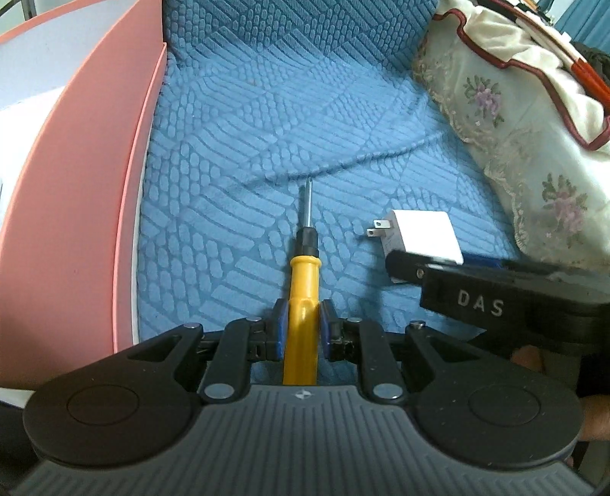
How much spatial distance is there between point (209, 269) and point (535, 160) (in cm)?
33.2

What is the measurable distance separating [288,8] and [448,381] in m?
0.388

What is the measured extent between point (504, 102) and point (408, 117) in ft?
0.414

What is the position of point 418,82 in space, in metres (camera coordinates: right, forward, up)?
(0.168, 0.362, 0.239)

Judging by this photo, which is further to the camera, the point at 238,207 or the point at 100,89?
the point at 238,207

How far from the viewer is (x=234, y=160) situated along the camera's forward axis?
0.228m

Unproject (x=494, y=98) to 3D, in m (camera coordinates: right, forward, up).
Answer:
(0.227, 0.260, 0.173)

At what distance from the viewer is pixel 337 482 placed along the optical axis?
0.117 feet

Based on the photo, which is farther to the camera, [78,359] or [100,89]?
[100,89]

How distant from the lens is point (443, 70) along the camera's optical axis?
32.2cm

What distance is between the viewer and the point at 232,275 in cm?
18.6

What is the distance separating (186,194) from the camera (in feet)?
0.674

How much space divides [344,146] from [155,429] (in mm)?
261

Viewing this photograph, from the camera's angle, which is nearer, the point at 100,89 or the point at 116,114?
the point at 100,89

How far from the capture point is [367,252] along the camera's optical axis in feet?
0.699

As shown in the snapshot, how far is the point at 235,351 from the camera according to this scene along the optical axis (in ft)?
0.256

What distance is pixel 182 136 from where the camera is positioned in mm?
227

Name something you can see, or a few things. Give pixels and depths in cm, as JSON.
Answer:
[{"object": "white charger", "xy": [419, 233], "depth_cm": 19.7}]
